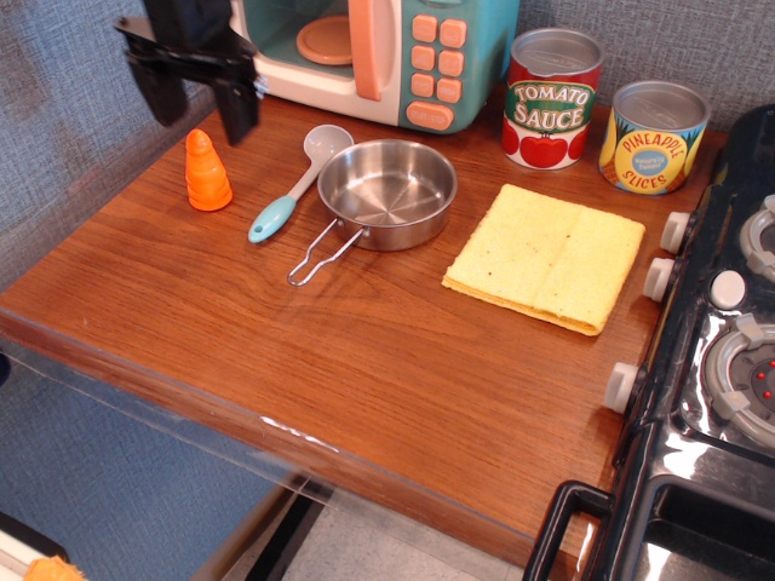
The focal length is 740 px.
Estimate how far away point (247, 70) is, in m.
0.432
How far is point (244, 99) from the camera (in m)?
0.447
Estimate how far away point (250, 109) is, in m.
0.471
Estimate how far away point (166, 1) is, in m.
0.412
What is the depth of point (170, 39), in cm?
43.2
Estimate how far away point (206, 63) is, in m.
0.453
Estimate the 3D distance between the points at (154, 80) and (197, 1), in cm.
6.8
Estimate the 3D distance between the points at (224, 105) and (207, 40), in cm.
3.8
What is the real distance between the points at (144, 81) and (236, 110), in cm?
7.0
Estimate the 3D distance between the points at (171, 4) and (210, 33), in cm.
3.4
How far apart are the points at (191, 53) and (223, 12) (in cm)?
3.6
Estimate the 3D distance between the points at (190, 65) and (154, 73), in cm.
3.0
